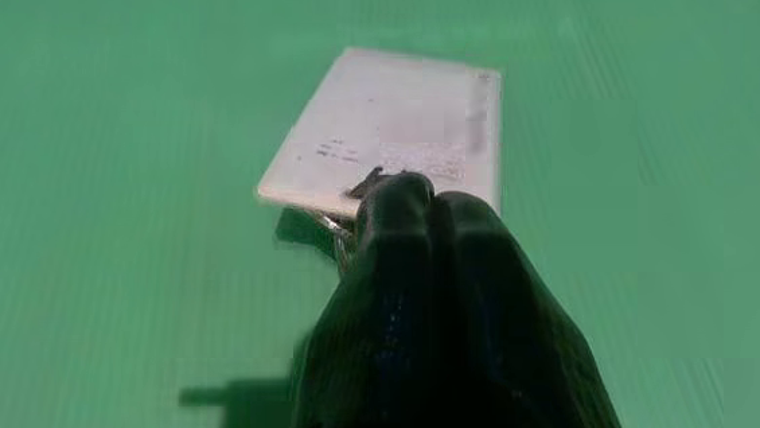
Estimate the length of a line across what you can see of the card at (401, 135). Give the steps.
Real size ≈ 5.6 cm
Endpoints: (287, 134), (500, 137)
Size in pixels = √((500 - 287)² + (137 - 134)²) = 213 px
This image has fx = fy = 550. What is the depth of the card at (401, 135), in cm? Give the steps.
Distance from the camera = focal length · real size / size in pixels = 550 · 5.6 / 213 = 14.5 cm
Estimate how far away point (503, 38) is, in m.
0.194
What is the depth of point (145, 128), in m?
0.174
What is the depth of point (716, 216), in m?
0.161
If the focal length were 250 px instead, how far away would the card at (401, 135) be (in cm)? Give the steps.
Distance from the camera = focal length · real size / size in pixels = 250 · 5.6 / 213 = 6.6 cm
